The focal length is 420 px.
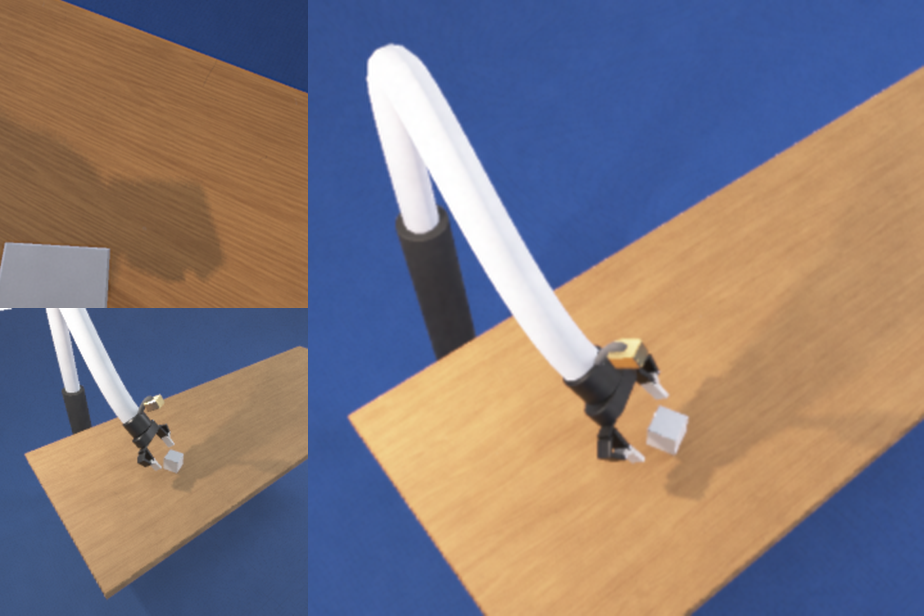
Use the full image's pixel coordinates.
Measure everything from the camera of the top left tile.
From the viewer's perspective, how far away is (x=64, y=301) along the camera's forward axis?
15.0 cm

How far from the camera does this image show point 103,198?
226mm

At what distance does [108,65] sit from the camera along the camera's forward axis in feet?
0.938

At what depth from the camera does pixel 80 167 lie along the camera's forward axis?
23.6 cm

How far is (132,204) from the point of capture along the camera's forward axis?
22.6 centimetres

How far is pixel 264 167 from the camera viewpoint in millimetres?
250

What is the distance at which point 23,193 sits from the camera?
22.2 cm

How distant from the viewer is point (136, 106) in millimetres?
267

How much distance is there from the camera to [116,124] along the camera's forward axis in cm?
25.7
